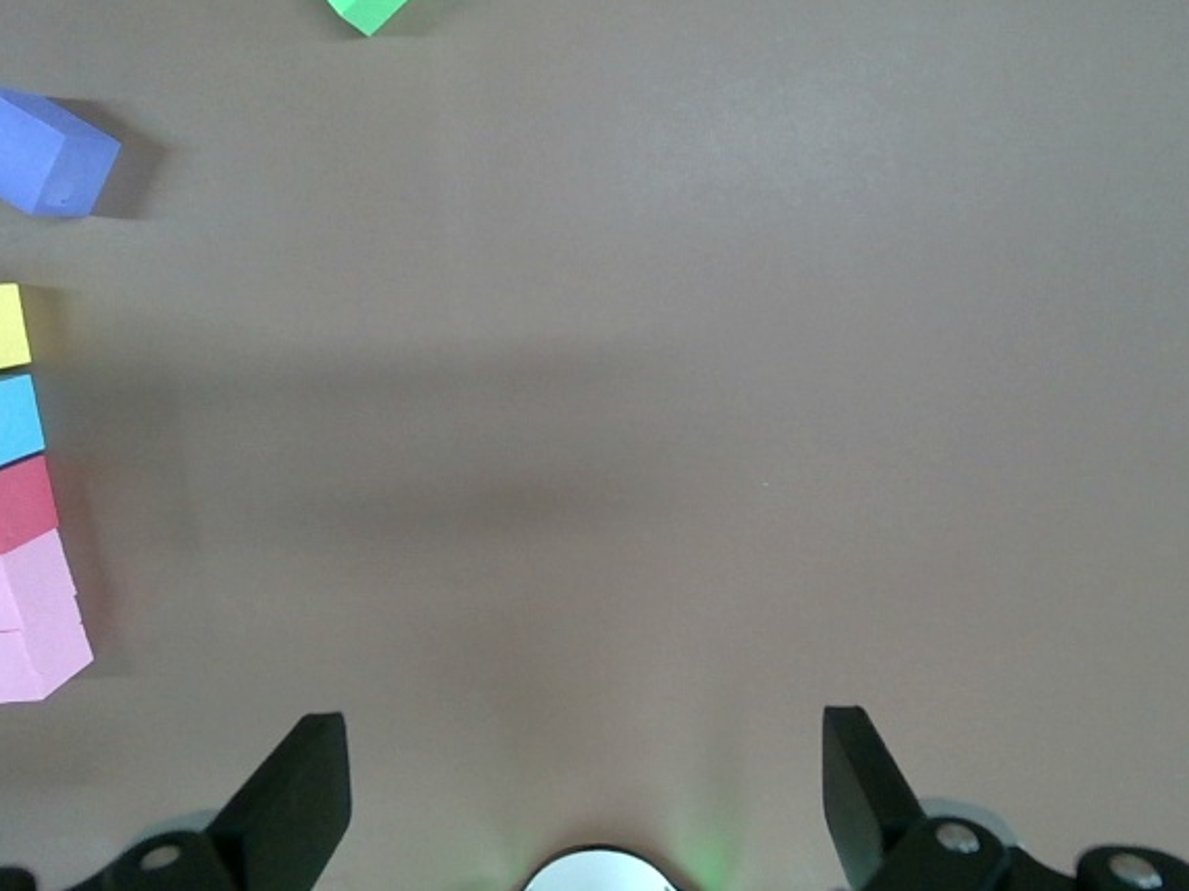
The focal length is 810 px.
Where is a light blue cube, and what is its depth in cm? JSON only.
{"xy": [3, 404], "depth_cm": 58.8}
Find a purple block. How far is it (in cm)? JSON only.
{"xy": [44, 161], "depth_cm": 52.0}
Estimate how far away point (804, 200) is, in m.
0.588
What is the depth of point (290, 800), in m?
0.123
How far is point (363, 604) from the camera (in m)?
0.664
